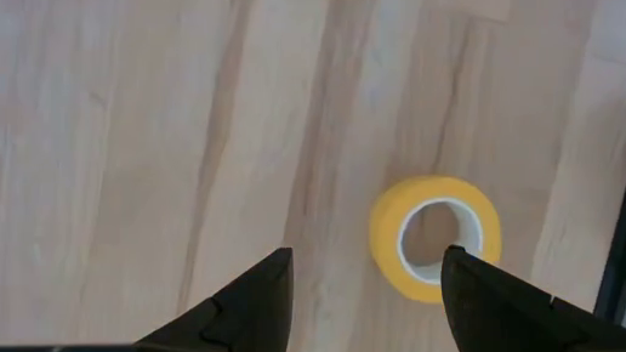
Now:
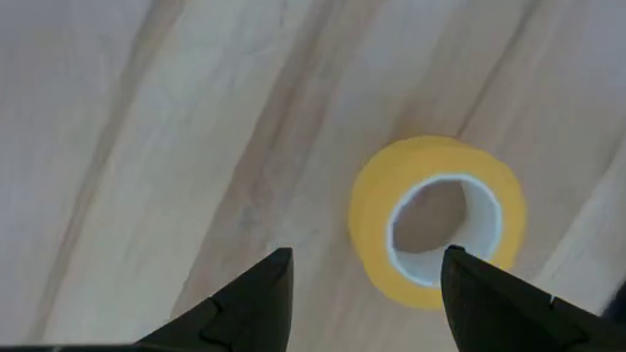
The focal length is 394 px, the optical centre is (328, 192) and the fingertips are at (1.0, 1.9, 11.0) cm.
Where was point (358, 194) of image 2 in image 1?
[372, 229]
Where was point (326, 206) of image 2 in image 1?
[354, 245]
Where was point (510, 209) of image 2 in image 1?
[484, 217]
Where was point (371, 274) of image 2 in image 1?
[394, 284]
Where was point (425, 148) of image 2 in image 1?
[411, 185]
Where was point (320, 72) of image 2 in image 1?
[326, 154]
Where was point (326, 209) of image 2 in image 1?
[354, 247]
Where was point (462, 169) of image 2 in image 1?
[443, 193]
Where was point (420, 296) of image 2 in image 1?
[433, 293]
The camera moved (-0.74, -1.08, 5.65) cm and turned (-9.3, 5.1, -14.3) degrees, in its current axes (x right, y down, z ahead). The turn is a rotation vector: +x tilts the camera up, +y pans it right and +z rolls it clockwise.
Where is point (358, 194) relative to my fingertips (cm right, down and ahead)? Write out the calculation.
In image 1: (372, 229)
Lens distortion: small
With the camera's turn undone = (372, 229) rotated by (9.3, -5.1, 14.3) degrees = (334, 171)
Disparity in x = 334 - 358 = -24 px
Pixels from centre = 334 - 328 = 6 px
Depth = (focal length × move right - pixels from centre × move ahead) / disparity = (394 × (-0.74) - 6 × 5.65) / (-24) = (-291.56 - 33.9) / (-24) = -325.46 / (-24) = 13.6 cm
Right of the camera = (x - centre x) × depth / focal length = (358 - 328) × 13.6 / 394 = 1.0 cm
Down from the camera = (y - centre y) × depth / focal length = (194 - 192) × 13.6 / 394 = 0.1 cm
From the fingertips = (right, down, depth) - fingertips = (1.0, 0.1, 13.6) - (1.0, 1.9, 11.0) = (0.0, -1.8, 2.6) cm
Between the fingers? no
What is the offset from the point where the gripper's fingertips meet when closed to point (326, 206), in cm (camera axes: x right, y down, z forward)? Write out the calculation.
In image 1: (354, 245)
Lens distortion: small
With the camera's turn undone = (354, 245) rotated by (9.3, -5.1, 14.3) degrees = (313, 182)
Disparity in y = 182 - 206 = -24 px
Pixels from centre = 182 - 192 = -10 px
Depth = (focal length × move down - pixels from centre × move ahead) / disparity = (394 × (-1.08) - (-10) × 5.65) / (-24) = (-425.52 - (-56.5)) / (-24) = -369.02 / (-24) = 15.4 cm
Right of the camera = (x - centre x) × depth / focal length = (326 - 328) × 15.4 / 394 = -0.1 cm
Down from the camera = (y - centre y) × depth / focal length = (206 - 192) × 15.4 / 394 = 0.5 cm
From the fingertips = (right, down, depth) - fingertips = (-0.1, 0.5, 15.4) - (1.0, 1.9, 11.0) = (-1.1, -1.4, 4.4) cm
Between the fingers? no
